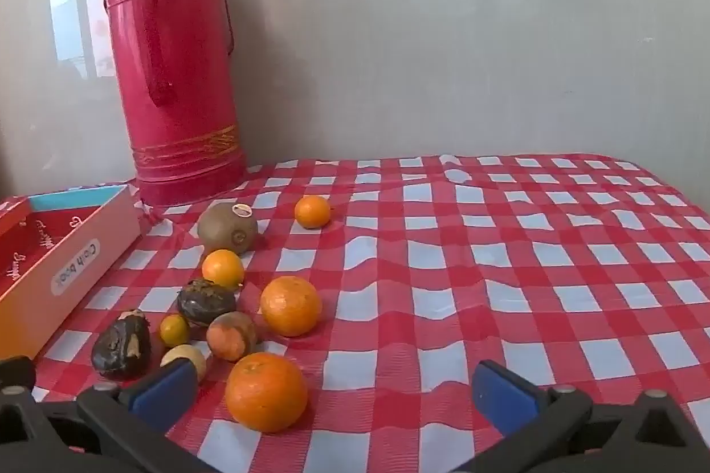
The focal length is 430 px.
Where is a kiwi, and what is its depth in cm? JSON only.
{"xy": [228, 224], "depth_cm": 36.4}
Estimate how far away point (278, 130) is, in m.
0.61
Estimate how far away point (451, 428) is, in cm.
20.0
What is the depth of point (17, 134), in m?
0.65
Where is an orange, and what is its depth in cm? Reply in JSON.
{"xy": [266, 394], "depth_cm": 19.9}
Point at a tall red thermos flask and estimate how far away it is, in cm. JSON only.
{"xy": [171, 31], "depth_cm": 40.3}
